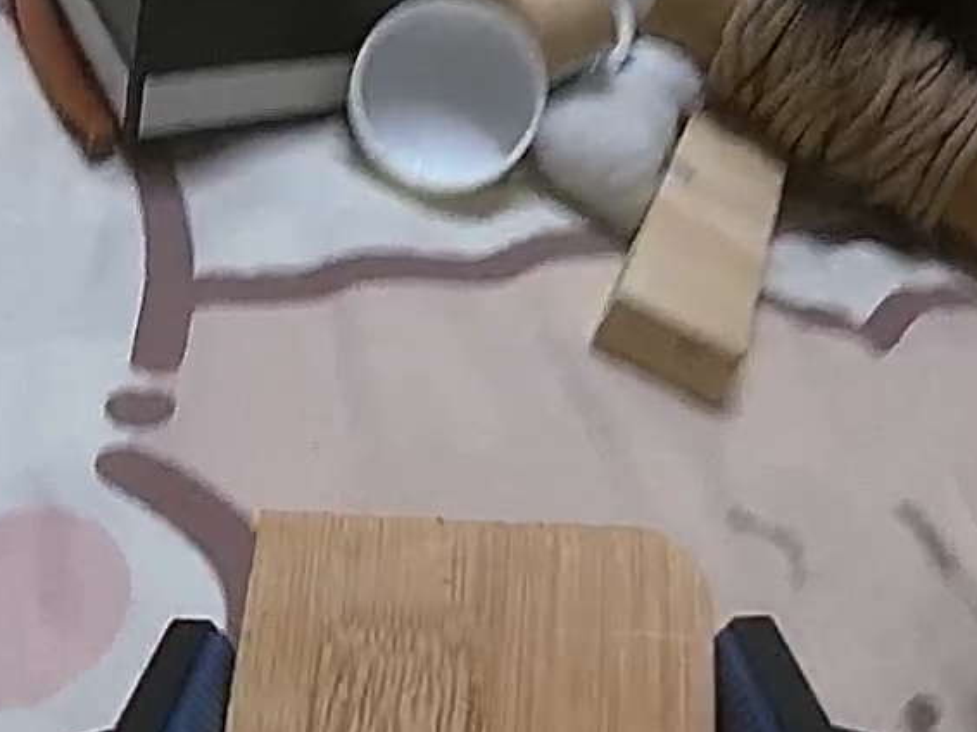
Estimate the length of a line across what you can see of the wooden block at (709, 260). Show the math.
Physical size ≈ 3.5 cm
Opposite edges: (637, 230), (764, 284)
Size in the image = √((764 - 637)² + (284 - 230)²) = 138 px
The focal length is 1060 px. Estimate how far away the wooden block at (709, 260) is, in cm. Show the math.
Depth = focal length · physical size / size in the image = 1060 · 3.5 / 138 = 26.9 cm
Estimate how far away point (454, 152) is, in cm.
27.1
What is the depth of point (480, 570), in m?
0.123
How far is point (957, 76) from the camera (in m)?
0.280
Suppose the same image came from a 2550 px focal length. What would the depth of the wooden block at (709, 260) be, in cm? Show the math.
Depth = focal length · physical size / size in the image = 2550 · 3.5 / 138 = 64.7 cm
